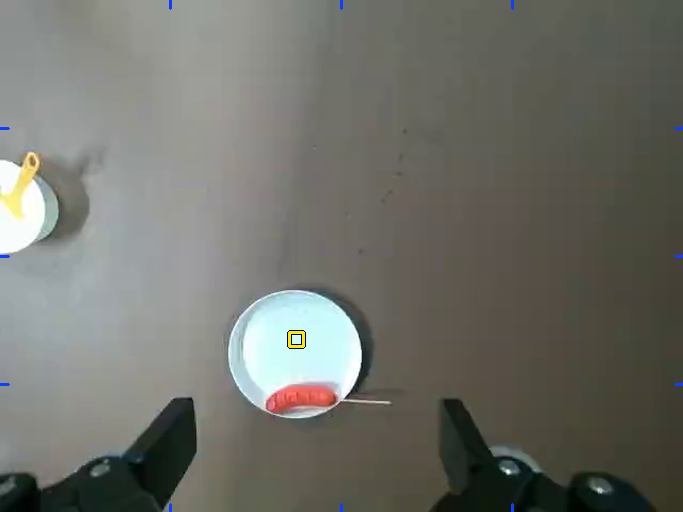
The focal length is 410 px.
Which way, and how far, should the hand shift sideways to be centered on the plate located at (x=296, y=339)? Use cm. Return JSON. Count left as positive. {"left_cm": 5.9}
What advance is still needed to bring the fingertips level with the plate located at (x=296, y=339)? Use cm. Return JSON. {"answer_cm": 41.6}
